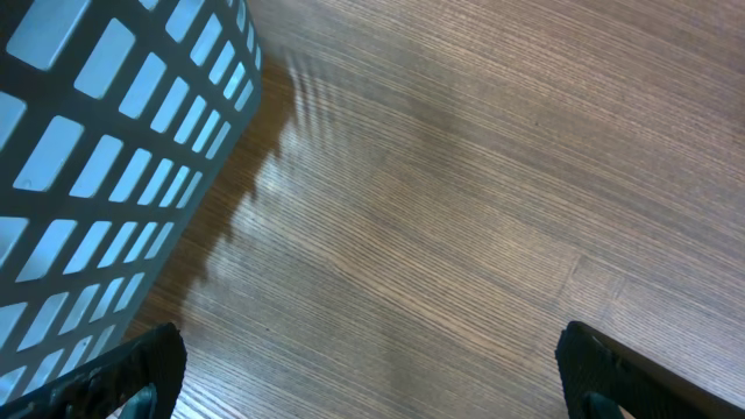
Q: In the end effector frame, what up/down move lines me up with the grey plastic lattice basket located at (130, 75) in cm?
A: Target offset 5.6 cm up.
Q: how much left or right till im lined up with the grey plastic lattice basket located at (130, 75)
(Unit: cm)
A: It's 8.9 cm left.
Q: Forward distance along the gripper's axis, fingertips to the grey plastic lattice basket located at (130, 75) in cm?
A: 7.6 cm forward.
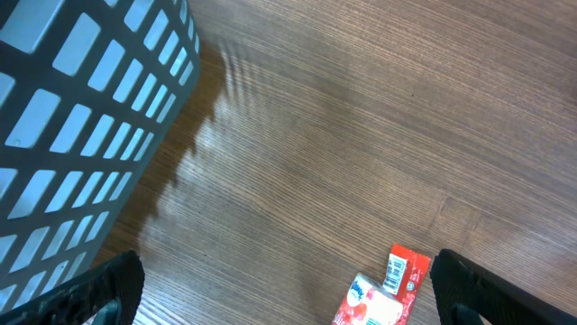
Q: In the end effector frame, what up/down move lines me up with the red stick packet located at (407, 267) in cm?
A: Target offset 13.3 cm down.
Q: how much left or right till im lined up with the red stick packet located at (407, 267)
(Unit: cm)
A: It's 11.0 cm right.
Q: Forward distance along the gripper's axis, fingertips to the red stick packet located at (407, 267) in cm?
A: 12.9 cm forward.
